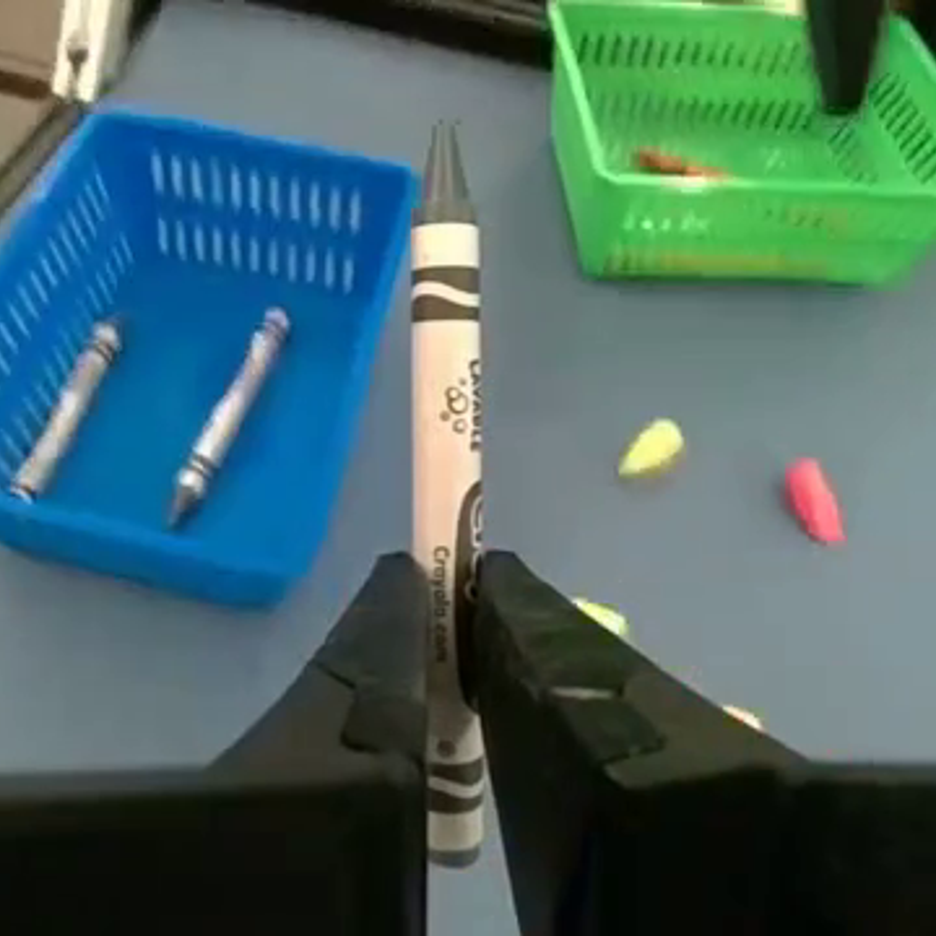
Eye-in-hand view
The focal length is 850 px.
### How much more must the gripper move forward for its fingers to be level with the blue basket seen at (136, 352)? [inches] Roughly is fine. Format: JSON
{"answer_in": 8}

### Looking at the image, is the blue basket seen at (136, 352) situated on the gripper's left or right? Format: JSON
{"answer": "left"}

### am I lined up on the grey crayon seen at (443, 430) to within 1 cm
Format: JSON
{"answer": false}

